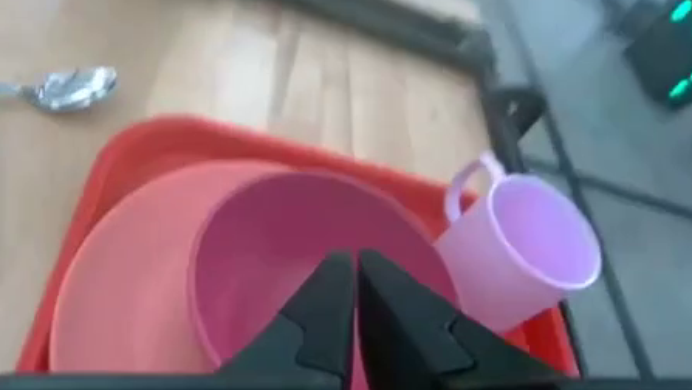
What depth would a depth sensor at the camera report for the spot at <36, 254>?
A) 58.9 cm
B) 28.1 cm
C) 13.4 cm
B
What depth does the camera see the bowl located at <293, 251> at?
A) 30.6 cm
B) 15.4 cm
A
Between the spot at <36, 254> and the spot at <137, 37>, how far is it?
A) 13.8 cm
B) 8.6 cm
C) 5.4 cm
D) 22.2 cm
D
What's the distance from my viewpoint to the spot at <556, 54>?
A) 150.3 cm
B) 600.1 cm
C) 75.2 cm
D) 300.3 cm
D
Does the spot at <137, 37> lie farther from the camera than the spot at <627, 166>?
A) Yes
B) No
B
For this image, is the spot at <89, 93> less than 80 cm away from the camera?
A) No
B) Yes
B
